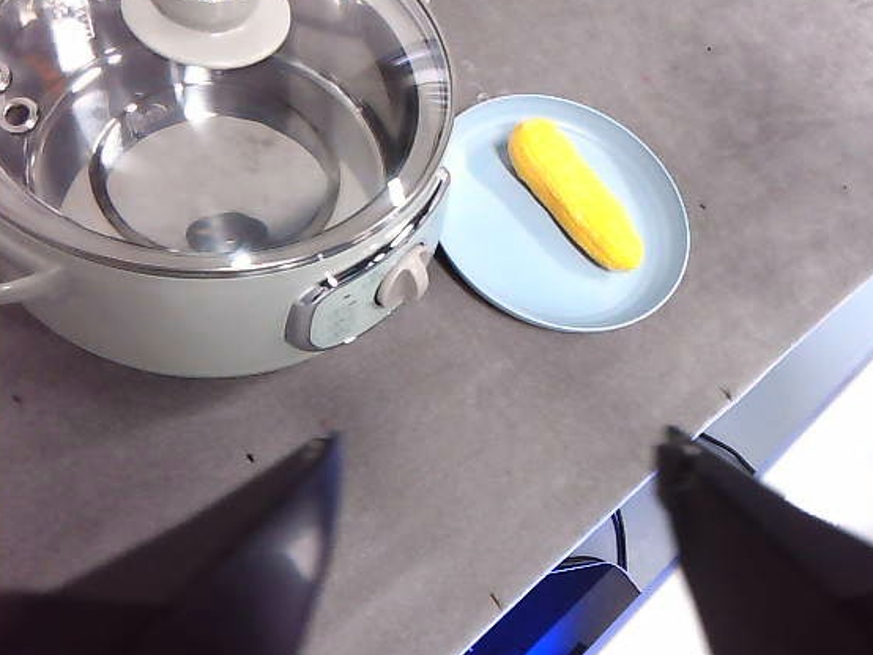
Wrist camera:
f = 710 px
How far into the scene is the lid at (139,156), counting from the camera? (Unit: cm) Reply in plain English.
Relative to the camera, the lid at (139,156) sits at a depth of 42.8 centimetres.
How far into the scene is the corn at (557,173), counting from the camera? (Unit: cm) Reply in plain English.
Relative to the camera, the corn at (557,173) sits at a depth of 50.8 centimetres.
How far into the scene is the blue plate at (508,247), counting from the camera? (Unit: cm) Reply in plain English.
Relative to the camera, the blue plate at (508,247) sits at a depth of 50.4 centimetres.
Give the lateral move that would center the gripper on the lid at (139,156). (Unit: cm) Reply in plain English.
The TCP must translate sideways to align with the lid at (139,156), by 21.4 centimetres left.
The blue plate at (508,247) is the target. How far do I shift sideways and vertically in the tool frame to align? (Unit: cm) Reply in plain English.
The in-plane displacement from the gripper axis to the blue plate at (508,247) amounts to 0.6 centimetres right and 6.5 centimetres down.
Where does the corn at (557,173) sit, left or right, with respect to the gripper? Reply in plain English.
In the photo, the corn at (557,173) is found to the right of the gripper.
